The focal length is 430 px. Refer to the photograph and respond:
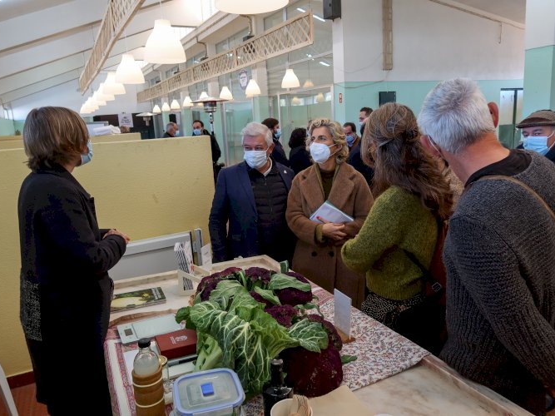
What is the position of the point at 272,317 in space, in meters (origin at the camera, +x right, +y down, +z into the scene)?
(-0.01, 0.32, 1.24)

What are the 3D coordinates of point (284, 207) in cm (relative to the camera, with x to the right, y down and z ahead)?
(5, 0, 266)

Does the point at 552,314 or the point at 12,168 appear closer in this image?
the point at 552,314

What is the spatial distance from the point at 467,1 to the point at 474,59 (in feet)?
3.40

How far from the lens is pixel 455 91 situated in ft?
3.70

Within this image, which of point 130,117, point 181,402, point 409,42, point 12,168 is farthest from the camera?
point 130,117

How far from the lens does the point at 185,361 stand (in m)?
1.35

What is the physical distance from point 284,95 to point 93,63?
389cm

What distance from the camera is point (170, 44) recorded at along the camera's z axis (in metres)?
3.54

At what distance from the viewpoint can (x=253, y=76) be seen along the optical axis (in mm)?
10209

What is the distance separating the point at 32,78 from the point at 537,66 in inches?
585

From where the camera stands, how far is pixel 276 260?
2682mm

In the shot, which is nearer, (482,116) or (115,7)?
(482,116)

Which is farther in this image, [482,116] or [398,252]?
[398,252]

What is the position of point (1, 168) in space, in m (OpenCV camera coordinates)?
(-1.70, -0.24, 2.69)

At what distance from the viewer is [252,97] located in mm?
10507

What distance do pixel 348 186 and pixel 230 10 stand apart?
1.22 meters

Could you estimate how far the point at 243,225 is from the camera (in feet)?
8.45

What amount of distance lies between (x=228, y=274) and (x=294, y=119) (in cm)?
797

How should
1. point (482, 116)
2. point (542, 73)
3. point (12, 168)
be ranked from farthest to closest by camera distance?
point (542, 73) → point (12, 168) → point (482, 116)

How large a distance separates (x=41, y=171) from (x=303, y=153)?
3.80 m

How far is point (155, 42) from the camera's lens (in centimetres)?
354

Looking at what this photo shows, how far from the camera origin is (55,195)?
1.55 m
